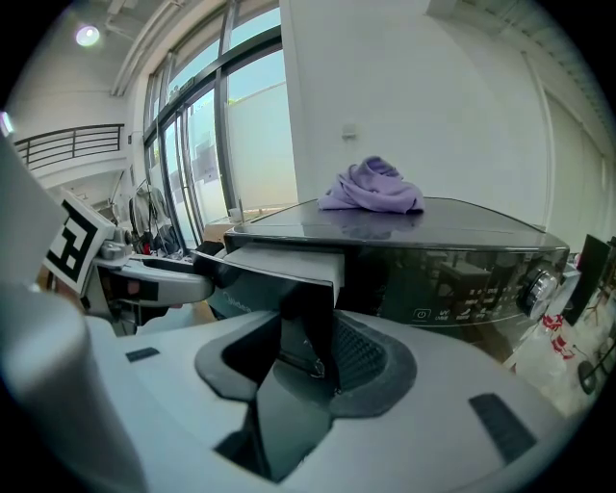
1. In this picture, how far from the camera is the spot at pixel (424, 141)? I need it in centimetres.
approximately 61.4 centimetres
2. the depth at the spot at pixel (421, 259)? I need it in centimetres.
approximately 11.0 centimetres
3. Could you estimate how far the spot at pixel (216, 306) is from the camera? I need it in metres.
approximately 0.153 metres
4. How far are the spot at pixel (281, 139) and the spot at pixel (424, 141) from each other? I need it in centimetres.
approximately 107.9 centimetres
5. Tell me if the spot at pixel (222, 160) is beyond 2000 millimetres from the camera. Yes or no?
no
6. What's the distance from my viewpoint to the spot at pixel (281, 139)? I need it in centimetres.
approximately 109.8 centimetres
